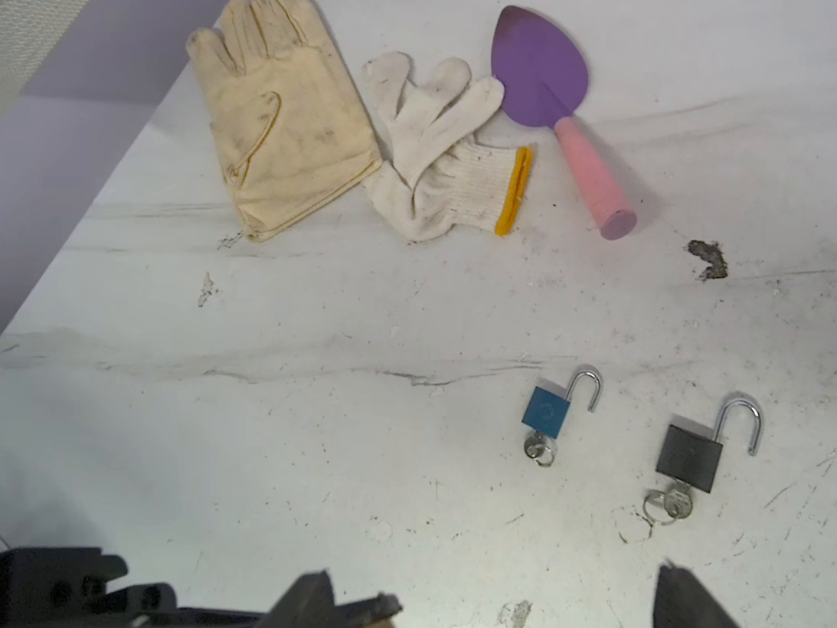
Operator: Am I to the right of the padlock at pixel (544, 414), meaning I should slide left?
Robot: no
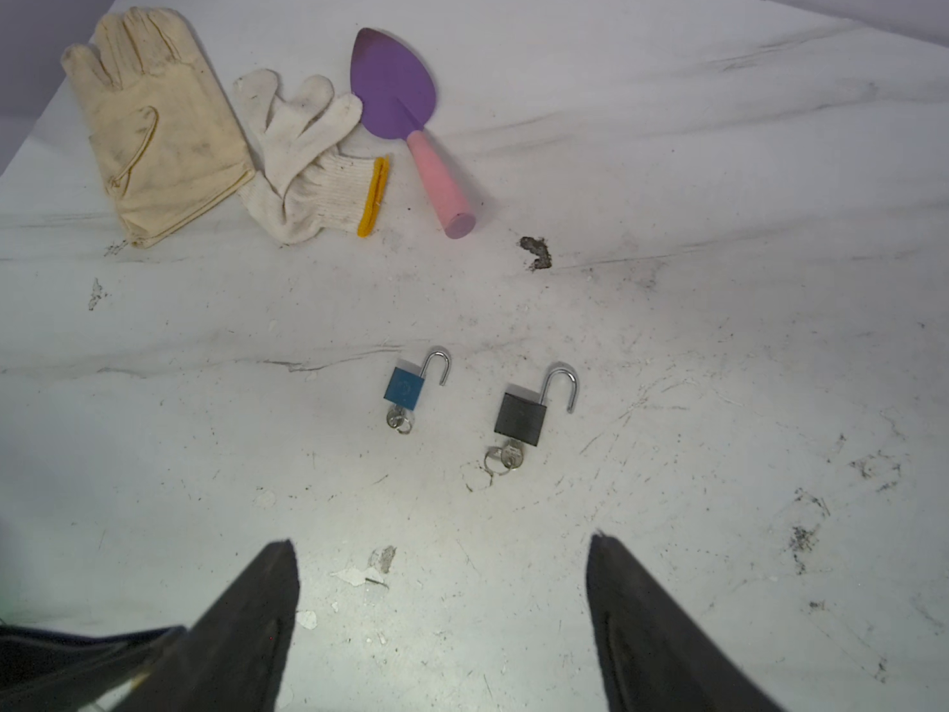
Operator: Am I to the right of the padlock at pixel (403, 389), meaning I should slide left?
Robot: yes
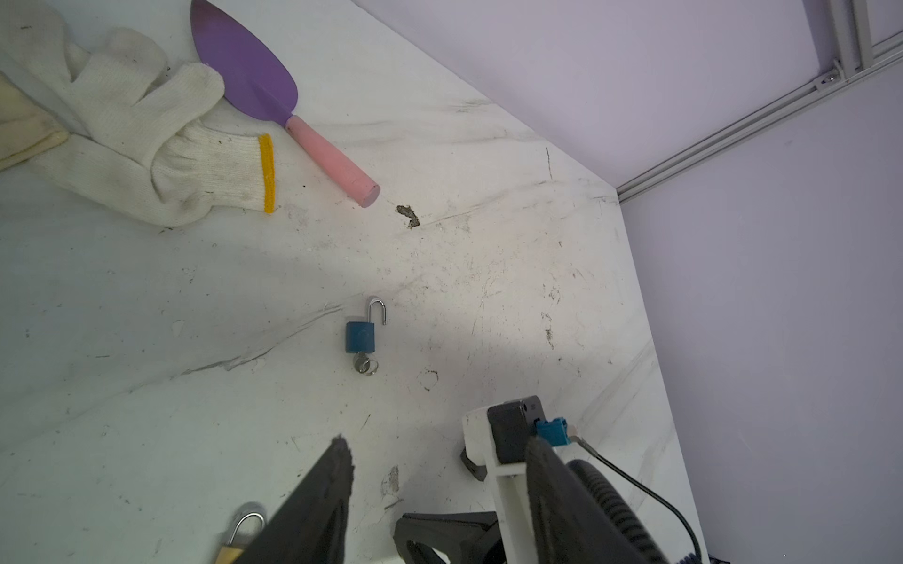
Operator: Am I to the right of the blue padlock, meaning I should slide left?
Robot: yes
